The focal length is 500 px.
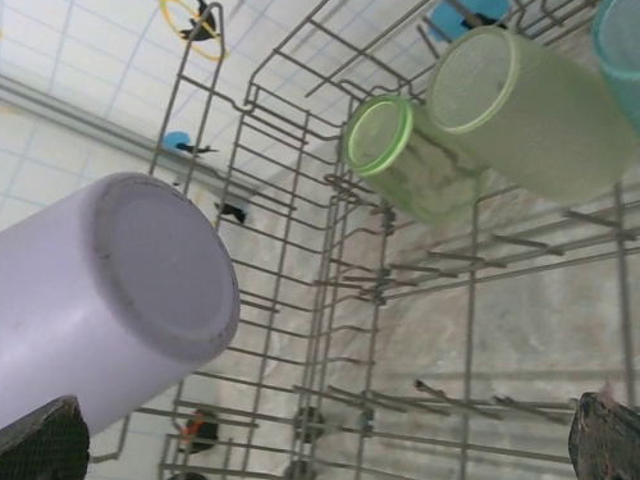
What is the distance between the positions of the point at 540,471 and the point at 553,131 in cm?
21.5

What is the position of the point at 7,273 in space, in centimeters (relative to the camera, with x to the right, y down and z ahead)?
(-7.8, 0.8, 12.3)

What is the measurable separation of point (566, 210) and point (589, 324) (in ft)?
0.259

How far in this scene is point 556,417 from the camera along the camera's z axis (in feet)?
1.054

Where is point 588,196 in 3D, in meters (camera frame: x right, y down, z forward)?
(0.168, -0.027, 0.313)

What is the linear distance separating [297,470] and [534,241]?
11.86 inches

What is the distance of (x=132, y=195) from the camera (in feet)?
0.494

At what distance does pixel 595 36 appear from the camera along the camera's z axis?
218mm

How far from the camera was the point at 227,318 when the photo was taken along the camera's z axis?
156 millimetres

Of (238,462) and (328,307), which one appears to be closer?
(328,307)

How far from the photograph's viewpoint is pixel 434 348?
0.430 meters

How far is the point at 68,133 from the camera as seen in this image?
828 millimetres

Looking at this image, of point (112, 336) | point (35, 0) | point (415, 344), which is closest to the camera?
point (112, 336)

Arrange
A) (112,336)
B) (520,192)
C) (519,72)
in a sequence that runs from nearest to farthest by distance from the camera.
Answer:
1. (112,336)
2. (519,72)
3. (520,192)

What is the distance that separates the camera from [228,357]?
0.777m

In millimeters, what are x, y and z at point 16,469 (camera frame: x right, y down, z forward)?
(-46, 34, 74)

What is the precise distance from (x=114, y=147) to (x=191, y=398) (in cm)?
44.9

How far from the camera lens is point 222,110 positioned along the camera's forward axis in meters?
0.755

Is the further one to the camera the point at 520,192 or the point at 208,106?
the point at 208,106

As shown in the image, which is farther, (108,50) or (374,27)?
(108,50)

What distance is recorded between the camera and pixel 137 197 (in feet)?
0.498

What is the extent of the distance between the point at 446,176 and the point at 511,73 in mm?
129

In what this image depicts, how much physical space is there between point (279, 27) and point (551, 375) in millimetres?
459
